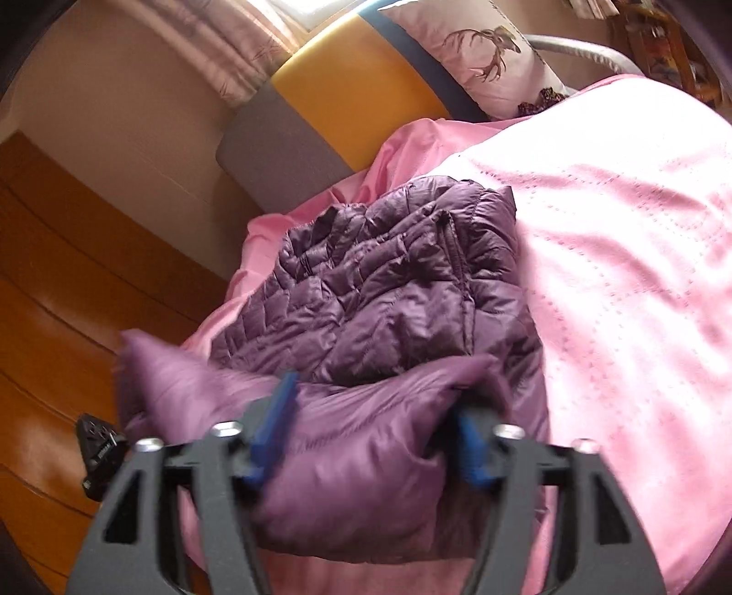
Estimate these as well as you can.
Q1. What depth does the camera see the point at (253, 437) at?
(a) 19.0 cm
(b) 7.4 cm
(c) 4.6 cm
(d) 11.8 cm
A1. (b) 7.4 cm

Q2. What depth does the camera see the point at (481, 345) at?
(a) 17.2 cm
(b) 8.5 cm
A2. (a) 17.2 cm

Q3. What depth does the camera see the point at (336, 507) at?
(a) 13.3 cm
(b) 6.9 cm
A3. (b) 6.9 cm

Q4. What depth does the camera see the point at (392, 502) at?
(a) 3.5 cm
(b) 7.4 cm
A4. (b) 7.4 cm

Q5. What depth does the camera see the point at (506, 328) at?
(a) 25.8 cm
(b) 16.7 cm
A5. (b) 16.7 cm

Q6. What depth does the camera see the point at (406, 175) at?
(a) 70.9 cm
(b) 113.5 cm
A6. (a) 70.9 cm

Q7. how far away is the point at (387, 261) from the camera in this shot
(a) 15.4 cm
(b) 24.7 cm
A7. (b) 24.7 cm

